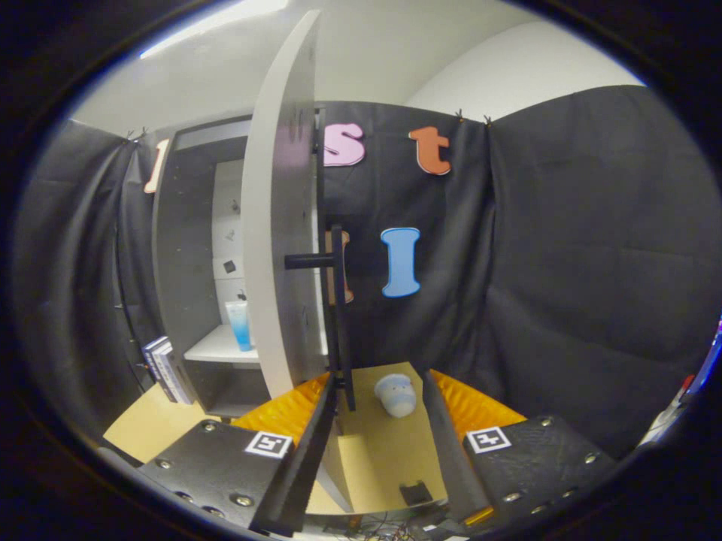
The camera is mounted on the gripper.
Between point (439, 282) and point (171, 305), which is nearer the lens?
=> point (171, 305)
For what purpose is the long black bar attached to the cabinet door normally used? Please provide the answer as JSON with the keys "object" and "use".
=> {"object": "door handle", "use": "pulling the door open or pushing it closed"}
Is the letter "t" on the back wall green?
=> No, it is orange-red.
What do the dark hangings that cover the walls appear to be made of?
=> Black fabric
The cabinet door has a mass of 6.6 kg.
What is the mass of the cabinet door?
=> The cabinet door has a mass of 6.6 kg.
